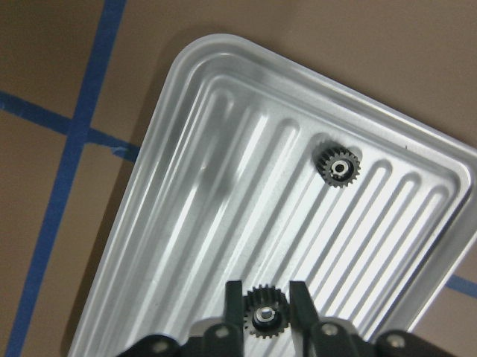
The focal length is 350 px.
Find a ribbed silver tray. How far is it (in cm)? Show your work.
Pixel: (227, 200)
Edge pixels: (128, 187), (432, 297)
Size in pixels = √((432 - 128)² + (297 - 187)²) = 323 px
Physical size ≈ 20.3 cm
Distance from the camera = focal length × physical size / size in pixels = 350 × 20.3 / 323 = 22.0 cm
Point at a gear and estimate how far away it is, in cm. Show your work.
Pixel: (267, 312)
Edge pixels: (266, 285), (266, 337)
Size in pixels = 337 - 285 = 52 px
Physical size ≈ 2.6 cm
Distance from the camera = focal length × physical size / size in pixels = 350 × 2.6 / 52 = 17.5 cm
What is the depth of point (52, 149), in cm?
19.4
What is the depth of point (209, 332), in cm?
11.3
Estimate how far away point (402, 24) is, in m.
0.181
